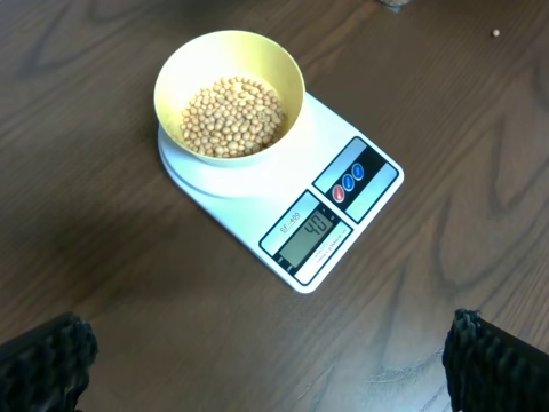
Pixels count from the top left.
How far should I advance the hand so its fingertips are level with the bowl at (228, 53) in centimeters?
27.5 cm

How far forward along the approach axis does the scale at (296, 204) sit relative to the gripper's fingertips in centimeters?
22.4 cm

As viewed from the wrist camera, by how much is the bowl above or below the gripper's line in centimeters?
up 5.0 cm

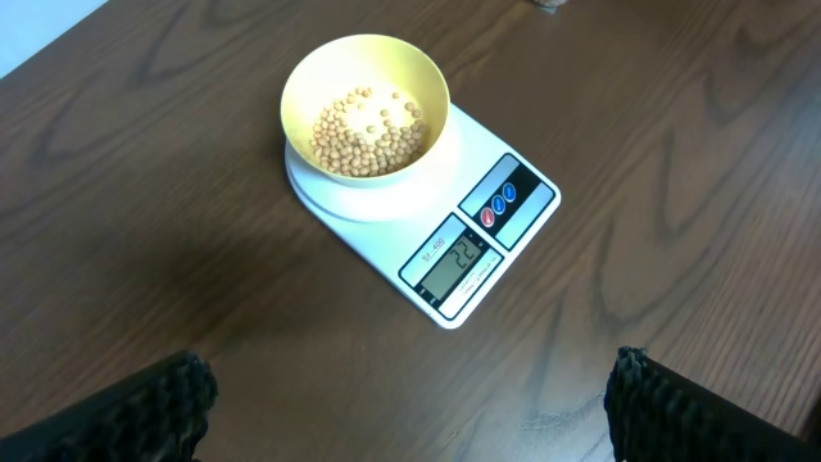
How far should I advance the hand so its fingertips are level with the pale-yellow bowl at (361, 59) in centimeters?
28.0 cm

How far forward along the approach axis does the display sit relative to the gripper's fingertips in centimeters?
20.7 cm

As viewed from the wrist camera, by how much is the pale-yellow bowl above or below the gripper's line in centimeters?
up 5.0 cm

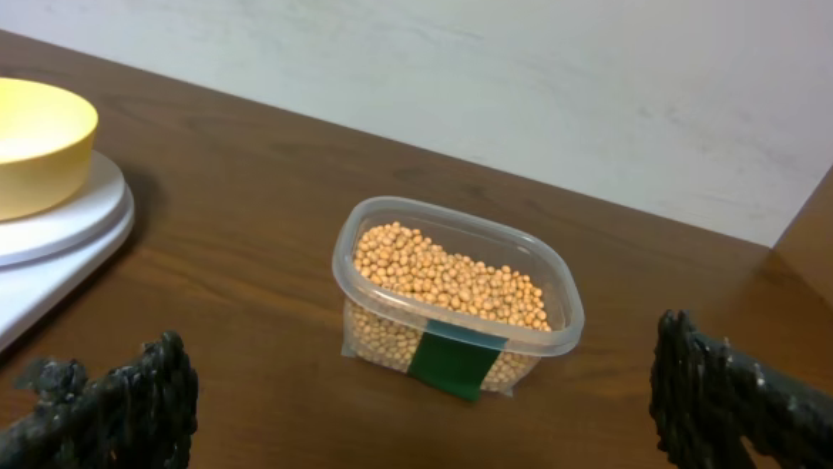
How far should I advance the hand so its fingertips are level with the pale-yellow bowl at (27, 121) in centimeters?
24.0 cm

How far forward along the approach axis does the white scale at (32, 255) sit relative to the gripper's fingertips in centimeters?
15.4 cm

